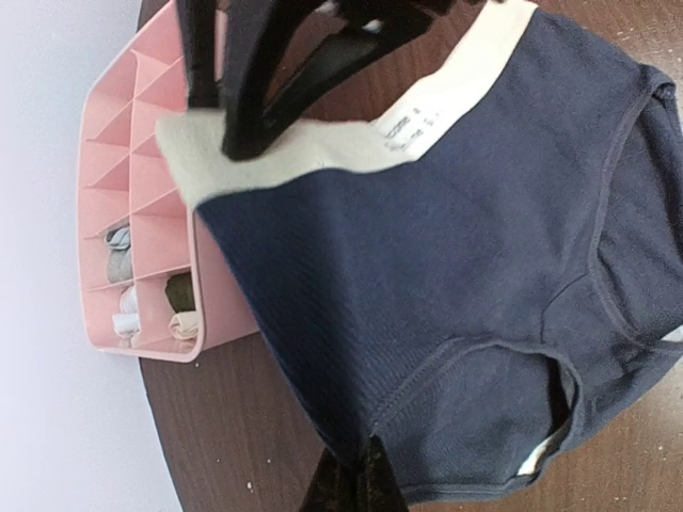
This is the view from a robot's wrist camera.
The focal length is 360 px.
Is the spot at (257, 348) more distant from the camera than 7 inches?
Yes
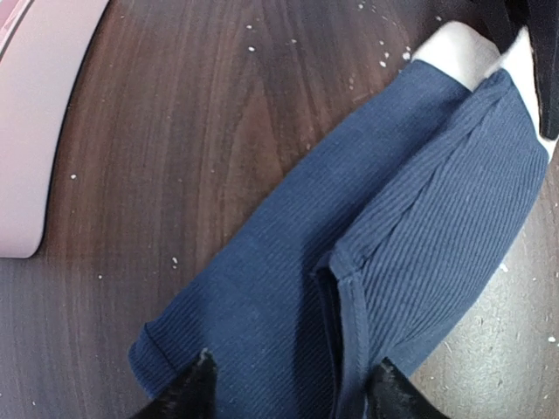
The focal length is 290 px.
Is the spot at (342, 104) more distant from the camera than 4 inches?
Yes
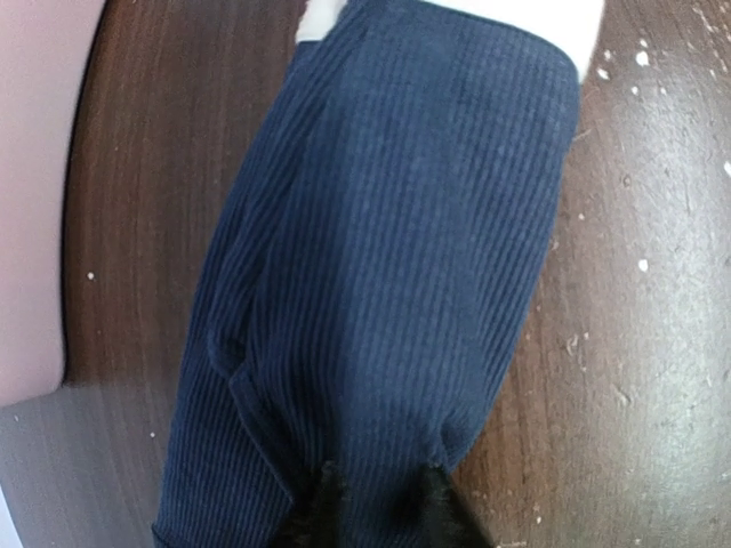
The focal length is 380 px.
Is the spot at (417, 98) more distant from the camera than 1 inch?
Yes
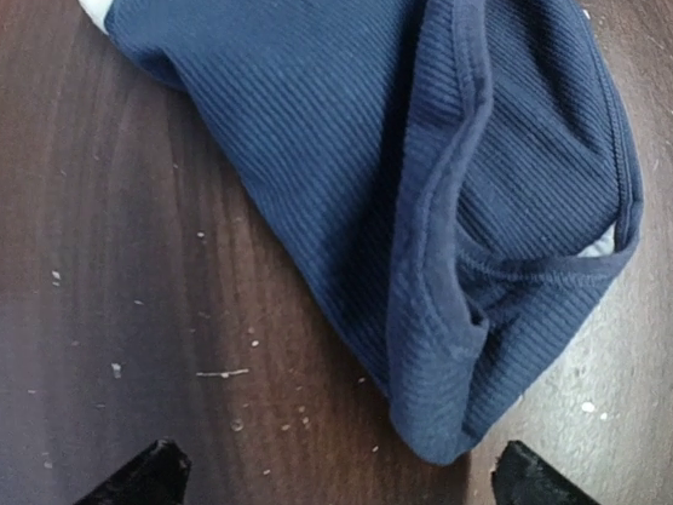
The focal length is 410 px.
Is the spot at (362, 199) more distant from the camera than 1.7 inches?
Yes
